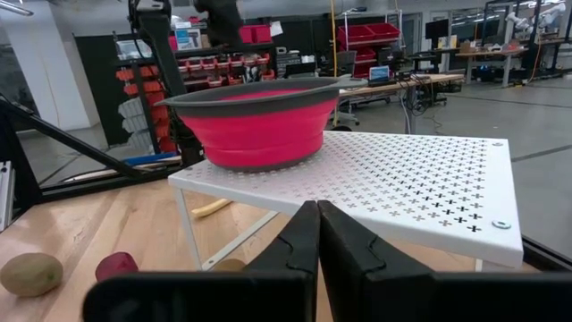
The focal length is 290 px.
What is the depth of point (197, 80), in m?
2.29
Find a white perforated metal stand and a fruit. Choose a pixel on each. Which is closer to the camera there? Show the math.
White perforated metal stand: pixel (424, 187), depth ≈ 23.6 cm
Fruit: pixel (32, 272), depth ≈ 35.3 cm
Comparison: 23.6 < 35.3
Closer: white perforated metal stand
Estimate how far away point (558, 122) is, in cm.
339.8
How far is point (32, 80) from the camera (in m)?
4.42
